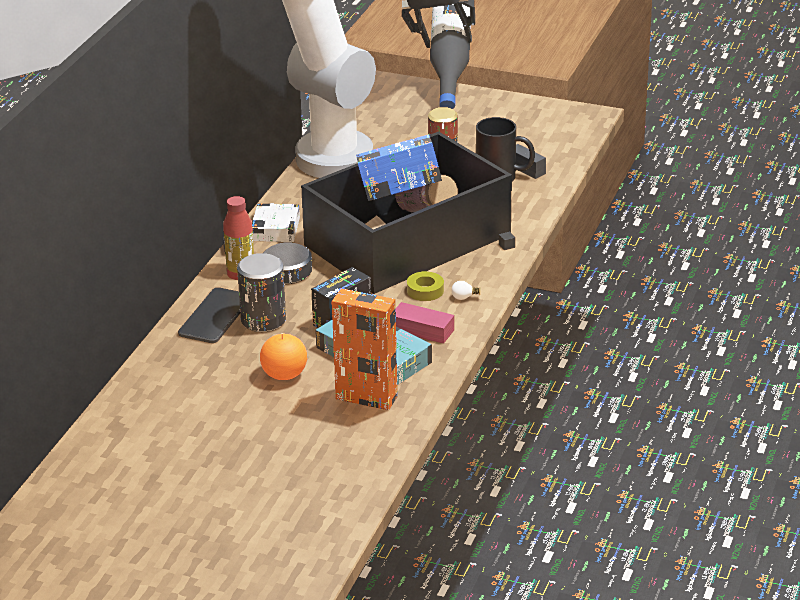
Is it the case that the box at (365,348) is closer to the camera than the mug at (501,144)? Yes
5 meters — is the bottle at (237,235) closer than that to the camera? Yes
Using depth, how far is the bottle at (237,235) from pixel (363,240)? 0.21 meters
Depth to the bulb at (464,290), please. 3.38 meters
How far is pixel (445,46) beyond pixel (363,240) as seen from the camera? 0.52 meters
